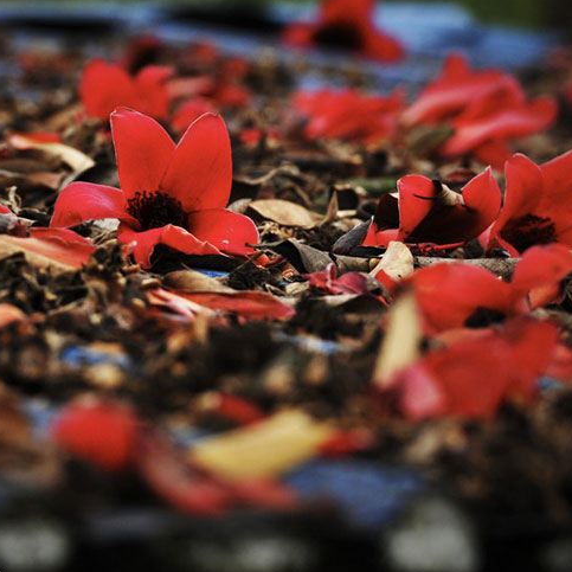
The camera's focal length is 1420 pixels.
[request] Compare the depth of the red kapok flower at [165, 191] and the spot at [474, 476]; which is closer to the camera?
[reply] the spot at [474, 476]
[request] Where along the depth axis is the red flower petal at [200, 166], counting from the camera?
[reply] roughly 68.9 cm
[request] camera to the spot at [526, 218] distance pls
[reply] roughly 70.5 cm
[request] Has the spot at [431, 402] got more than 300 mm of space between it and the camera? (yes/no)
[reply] yes
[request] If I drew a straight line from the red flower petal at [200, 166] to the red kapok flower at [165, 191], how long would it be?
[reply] roughly 2.2 cm
